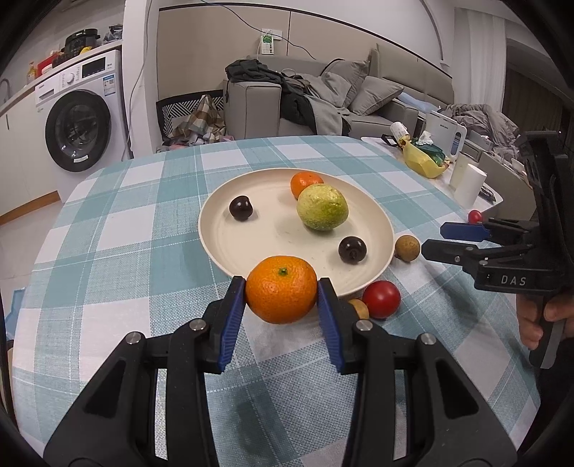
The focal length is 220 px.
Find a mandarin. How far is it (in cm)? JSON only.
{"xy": [282, 284], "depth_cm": 11.7}
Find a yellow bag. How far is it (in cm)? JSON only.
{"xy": [417, 161], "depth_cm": 67.2}
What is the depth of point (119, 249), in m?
0.212
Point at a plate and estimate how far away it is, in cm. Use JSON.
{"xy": [236, 245], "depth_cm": 23.2}
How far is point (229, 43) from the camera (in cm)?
121.4
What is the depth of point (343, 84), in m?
1.340
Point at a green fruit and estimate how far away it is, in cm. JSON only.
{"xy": [321, 206], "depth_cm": 22.7}
